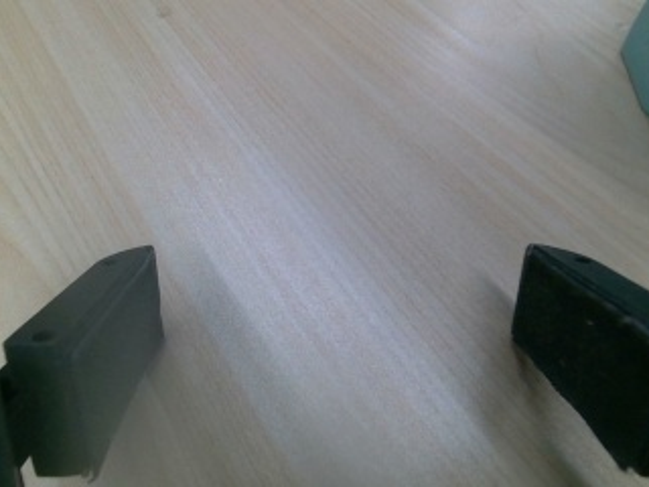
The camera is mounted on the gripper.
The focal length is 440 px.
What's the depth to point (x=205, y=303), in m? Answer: 0.104
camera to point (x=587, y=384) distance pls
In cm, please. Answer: 7.3
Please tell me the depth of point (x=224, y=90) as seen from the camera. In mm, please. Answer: 139
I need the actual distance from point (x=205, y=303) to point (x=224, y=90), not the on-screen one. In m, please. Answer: 0.072
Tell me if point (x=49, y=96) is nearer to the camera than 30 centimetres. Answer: Yes.
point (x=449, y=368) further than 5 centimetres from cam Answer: Yes.
